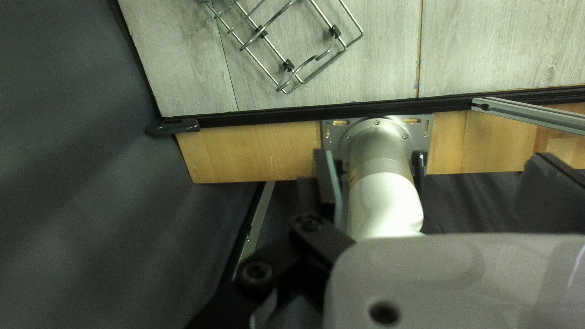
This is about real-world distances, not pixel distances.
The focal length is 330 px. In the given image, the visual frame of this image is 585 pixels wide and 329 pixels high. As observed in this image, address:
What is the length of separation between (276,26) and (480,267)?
50.6 centimetres

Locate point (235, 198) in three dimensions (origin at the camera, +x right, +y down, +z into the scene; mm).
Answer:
(-142, 90, 867)

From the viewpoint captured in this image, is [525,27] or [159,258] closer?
[525,27]

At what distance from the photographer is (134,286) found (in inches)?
19.95

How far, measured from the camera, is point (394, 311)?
67 millimetres

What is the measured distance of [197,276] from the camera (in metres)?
0.66

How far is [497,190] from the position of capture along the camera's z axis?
1019 millimetres

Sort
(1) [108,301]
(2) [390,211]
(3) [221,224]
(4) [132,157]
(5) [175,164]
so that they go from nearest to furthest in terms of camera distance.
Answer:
(2) [390,211] → (1) [108,301] → (4) [132,157] → (5) [175,164] → (3) [221,224]

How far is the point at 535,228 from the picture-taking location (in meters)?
0.14

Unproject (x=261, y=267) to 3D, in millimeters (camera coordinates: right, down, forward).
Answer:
(-8, 30, 96)

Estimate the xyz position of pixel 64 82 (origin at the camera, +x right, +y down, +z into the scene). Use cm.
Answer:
(-31.2, -11.3, 45.4)

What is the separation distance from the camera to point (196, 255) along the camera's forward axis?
2.203 ft

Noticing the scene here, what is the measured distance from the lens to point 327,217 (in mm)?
111

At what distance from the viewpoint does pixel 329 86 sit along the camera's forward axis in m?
0.55

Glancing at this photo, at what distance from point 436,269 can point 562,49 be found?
564mm

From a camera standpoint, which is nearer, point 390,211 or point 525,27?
point 390,211

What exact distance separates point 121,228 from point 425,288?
52.7 cm

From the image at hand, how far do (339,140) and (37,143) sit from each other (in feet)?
1.46

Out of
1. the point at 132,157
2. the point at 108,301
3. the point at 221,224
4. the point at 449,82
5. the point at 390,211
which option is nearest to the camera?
the point at 390,211

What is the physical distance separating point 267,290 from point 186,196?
0.62 m

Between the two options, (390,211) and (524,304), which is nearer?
(524,304)

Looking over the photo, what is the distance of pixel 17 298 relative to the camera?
1.149 ft

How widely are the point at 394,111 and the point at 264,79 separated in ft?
0.74
